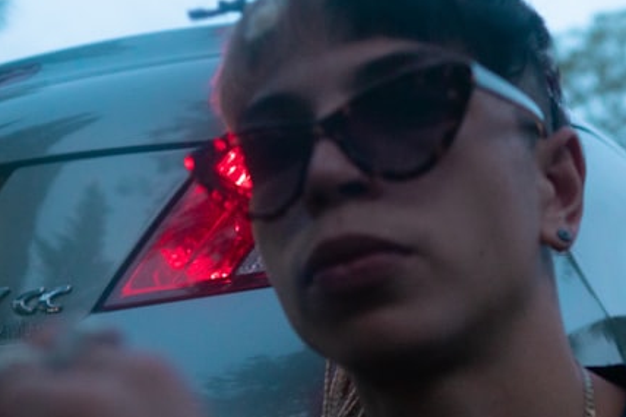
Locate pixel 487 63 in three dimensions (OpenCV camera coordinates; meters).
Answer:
(0.23, -0.19, 1.51)

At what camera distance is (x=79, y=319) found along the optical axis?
2.00 metres

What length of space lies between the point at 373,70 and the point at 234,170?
46cm

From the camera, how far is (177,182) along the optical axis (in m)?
2.11

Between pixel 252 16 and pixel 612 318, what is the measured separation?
1.11m

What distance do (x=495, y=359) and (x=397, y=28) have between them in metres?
0.43

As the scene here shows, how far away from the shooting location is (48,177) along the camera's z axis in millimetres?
2207

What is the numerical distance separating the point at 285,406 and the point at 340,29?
0.71 m

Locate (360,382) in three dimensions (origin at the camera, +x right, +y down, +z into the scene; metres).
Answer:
(0.06, 0.22, 1.39)

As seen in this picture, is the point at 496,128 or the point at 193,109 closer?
the point at 496,128

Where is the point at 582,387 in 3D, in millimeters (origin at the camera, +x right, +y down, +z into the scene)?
(336, 223, 1411)

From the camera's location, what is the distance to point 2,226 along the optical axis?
2.19 m

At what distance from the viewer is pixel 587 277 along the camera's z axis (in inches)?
90.7

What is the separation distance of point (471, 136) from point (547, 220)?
0.23m

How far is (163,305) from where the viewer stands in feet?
6.56

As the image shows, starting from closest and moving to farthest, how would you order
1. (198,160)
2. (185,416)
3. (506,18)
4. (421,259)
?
(185,416)
(421,259)
(506,18)
(198,160)

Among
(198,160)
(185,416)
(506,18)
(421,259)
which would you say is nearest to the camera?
(185,416)

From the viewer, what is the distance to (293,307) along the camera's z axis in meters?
1.40

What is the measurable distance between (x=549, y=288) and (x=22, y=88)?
144 centimetres

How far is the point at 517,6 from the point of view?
1646 millimetres

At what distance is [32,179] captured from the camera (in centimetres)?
222

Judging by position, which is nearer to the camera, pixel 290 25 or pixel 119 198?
pixel 290 25

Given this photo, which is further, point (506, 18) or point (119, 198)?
point (119, 198)
